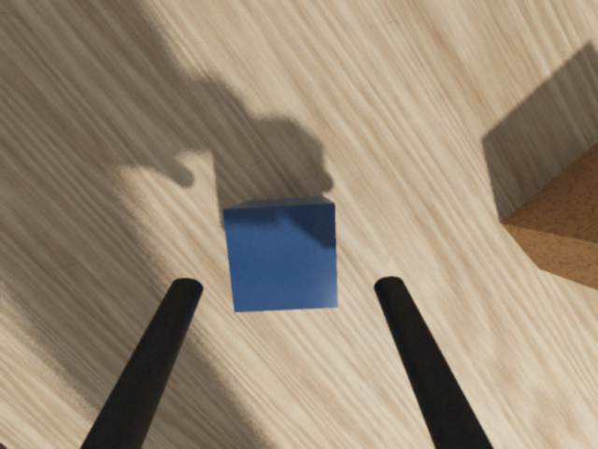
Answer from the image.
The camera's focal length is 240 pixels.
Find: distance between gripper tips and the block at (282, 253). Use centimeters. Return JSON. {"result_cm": 1.8}
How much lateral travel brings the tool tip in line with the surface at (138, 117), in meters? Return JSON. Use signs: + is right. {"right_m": -0.100}
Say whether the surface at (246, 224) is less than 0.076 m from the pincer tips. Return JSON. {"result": true}
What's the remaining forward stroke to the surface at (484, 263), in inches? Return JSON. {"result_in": 2.1}
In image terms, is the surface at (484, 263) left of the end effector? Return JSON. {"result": false}
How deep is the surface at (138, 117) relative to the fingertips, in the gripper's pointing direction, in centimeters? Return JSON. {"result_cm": 10.2}
